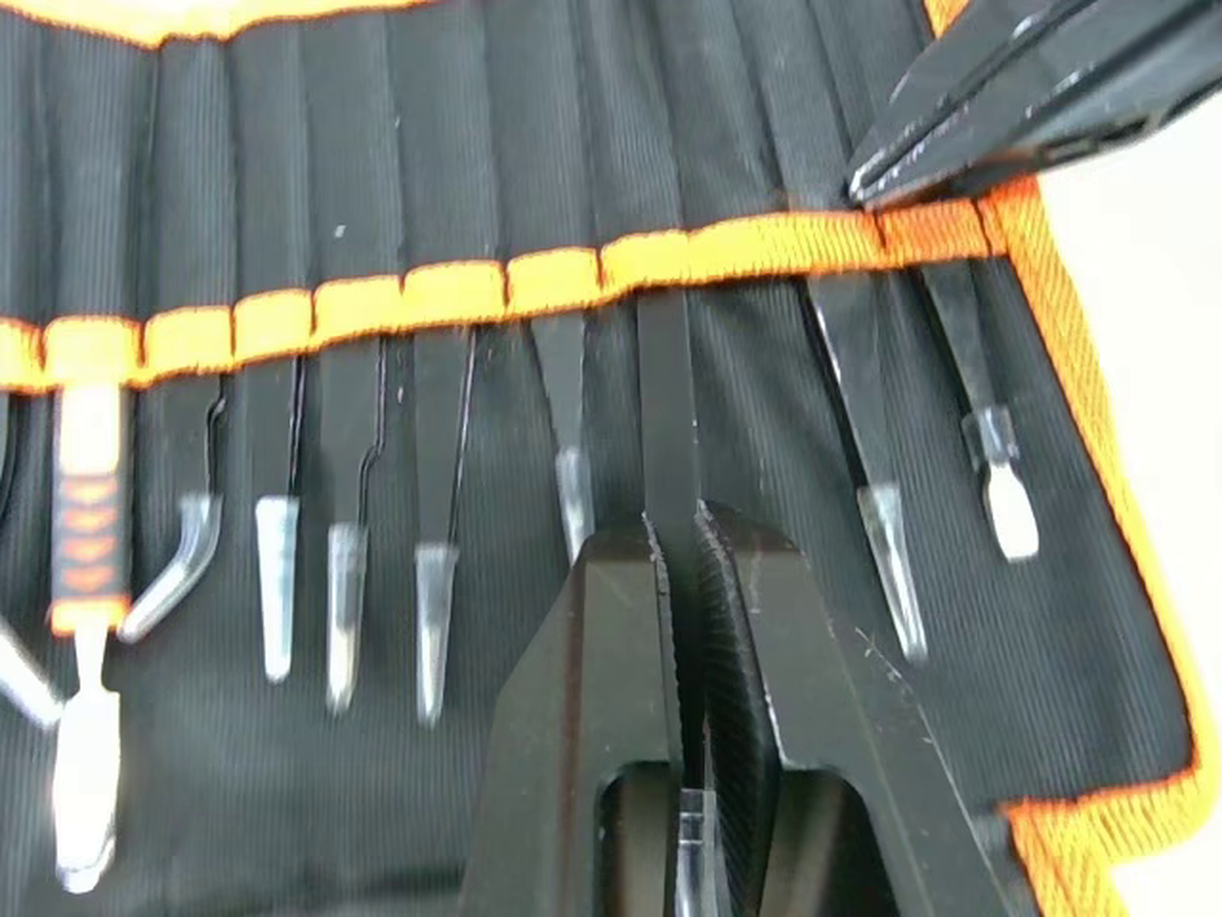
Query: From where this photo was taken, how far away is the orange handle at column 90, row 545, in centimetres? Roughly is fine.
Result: 11 centimetres
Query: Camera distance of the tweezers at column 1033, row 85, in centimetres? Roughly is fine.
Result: 11 centimetres
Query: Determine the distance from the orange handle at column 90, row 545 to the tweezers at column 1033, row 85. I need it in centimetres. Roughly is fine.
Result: 16 centimetres
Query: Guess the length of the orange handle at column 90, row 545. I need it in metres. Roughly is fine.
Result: 0.04 metres
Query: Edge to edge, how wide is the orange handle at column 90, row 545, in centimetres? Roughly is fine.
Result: 1 centimetre
